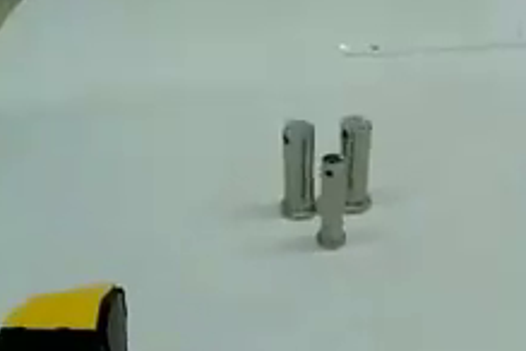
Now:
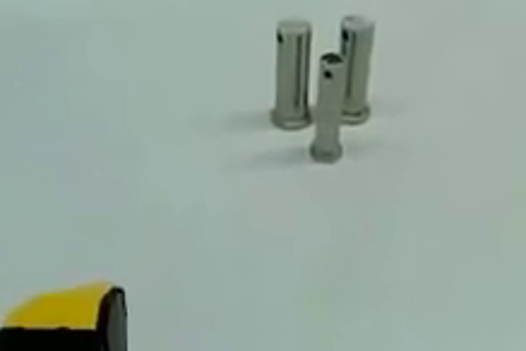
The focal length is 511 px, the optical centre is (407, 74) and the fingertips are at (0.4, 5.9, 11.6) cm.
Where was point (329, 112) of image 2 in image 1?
[332, 205]
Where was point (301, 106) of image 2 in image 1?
[307, 199]
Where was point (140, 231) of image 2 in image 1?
[154, 311]
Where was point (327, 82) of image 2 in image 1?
[329, 180]
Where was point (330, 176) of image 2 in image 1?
[335, 262]
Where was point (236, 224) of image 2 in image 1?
[246, 308]
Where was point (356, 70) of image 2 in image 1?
[356, 166]
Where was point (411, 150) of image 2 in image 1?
[413, 234]
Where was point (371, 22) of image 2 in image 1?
[368, 122]
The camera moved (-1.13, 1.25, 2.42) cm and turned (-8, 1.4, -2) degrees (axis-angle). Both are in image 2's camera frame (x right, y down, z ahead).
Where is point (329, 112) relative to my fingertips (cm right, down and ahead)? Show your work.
In image 1: (332, 205)
Lens distortion: too large to triangulate
Depth by eye ~ 26.7 cm
Right of the camera = (x - centre x) * depth / focal length = (329 - 407) * 26.7 / 511 = -4.1 cm
Down from the camera = (y - centre y) * depth / focal length = (112 - 74) * 26.7 / 511 = 2.0 cm
Offset = (right, down, depth) - fingertips = (-4.1, 2.0, 26.7) - (0.4, 5.9, 11.6) = (-4.5, -3.9, 15.1) cm
Would the fingertips close on that exact spot? no
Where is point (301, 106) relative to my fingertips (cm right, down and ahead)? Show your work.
In image 1: (307, 199)
Lens distortion: too large to triangulate
Depth by eye ~ 29.8 cm
Right of the camera = (x - centre x) * depth / focal length = (301 - 407) * 29.8 / 511 = -6.2 cm
Down from the camera = (y - centre y) * depth / focal length = (106 - 74) * 29.8 / 511 = 1.9 cm
Offset = (right, down, depth) - fingertips = (-6.2, 1.9, 29.8) - (0.4, 5.9, 11.6) = (-6.6, -4.0, 18.2) cm
Would the fingertips close on that exact spot? no
